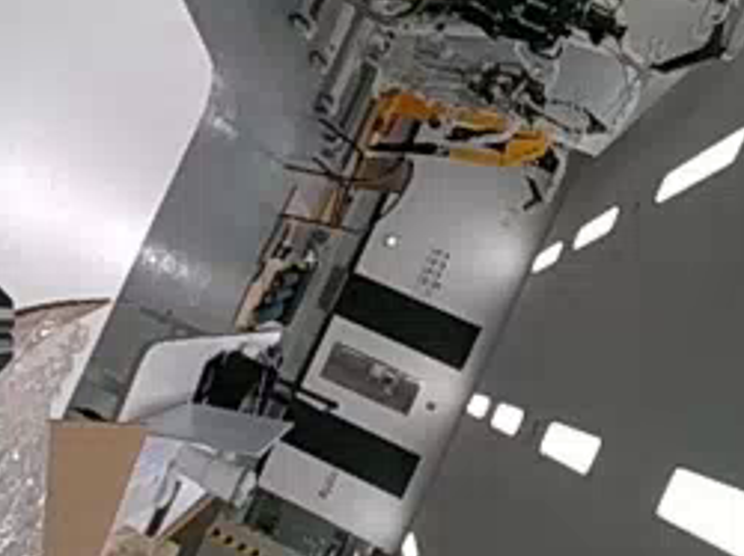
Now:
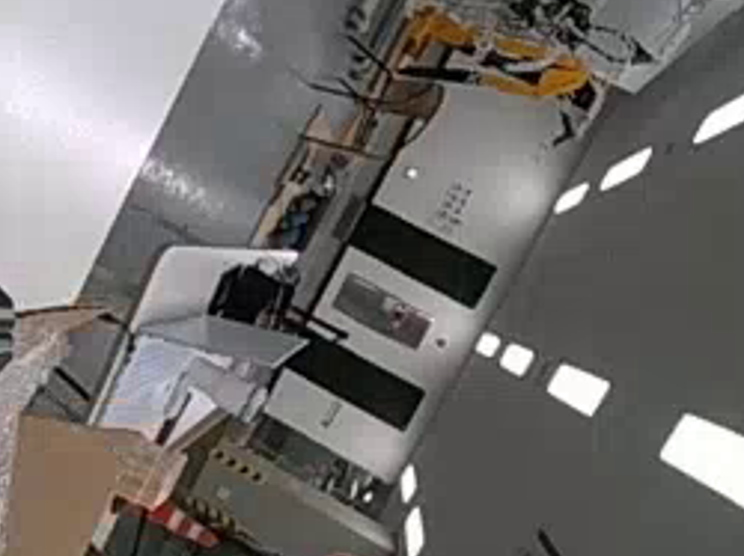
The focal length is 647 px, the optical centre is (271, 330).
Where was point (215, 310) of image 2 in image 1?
[200, 398]
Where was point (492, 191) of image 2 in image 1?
[469, 255]
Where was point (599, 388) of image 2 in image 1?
[591, 445]
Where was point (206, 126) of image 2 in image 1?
[187, 212]
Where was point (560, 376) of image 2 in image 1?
[552, 434]
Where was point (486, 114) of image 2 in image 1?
[458, 182]
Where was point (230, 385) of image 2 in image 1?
[218, 471]
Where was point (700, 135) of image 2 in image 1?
[662, 193]
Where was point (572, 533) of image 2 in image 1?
out of view
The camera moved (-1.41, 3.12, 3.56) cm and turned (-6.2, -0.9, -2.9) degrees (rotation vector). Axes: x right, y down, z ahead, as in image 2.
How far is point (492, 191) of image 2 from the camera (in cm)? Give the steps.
In image 1: (469, 255)
Lens distortion: small
Without the rotation = (469, 255) rotated by (6.2, 0.9, 2.9) degrees = (489, 193)
Disparity in x = 489 − 492 = -3 px, too small to triangulate
Estimated depth ≈ 971.5 cm
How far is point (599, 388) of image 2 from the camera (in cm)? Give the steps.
In image 1: (591, 445)
Lens distortion: small
Without the rotation = (591, 445) rotated by (6.2, 0.9, 2.9) degrees = (595, 391)
Disparity in x = 595 − 599 = -4 px, too small to triangulate
Estimated depth ≈ 462.7 cm
